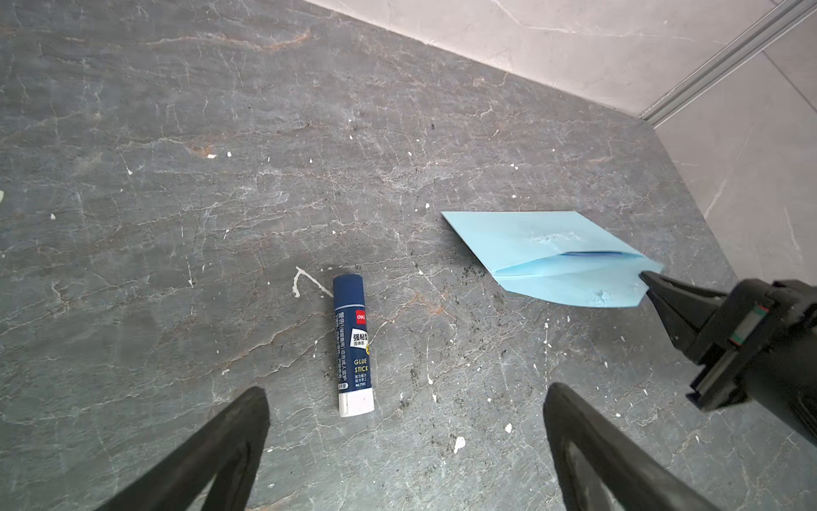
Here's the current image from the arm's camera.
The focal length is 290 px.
1. If the letter at (592, 254) were put where the glue stick at (352, 336) is and the glue stick at (352, 336) where the letter at (592, 254) is, would the glue stick at (352, 336) be moving toward the camera?
No
2. Flicking between left and right images of a stereo camera here, which would appear to jump more: the glue stick at (352, 336) or the letter at (592, 254)?
The glue stick
3. Seen from the reverse side of a transparent slide of this photo, which side of the letter at (592, 254) is the glue stick at (352, 336) on: right or left?
Right
4. Does the glue stick at (352, 336) sit sideways between the letter at (592, 254) and the image's left edge?
Yes
5. Should someone push the envelope at (544, 252) rightward, as the camera sees it, to bring it within the gripper's reach?
No
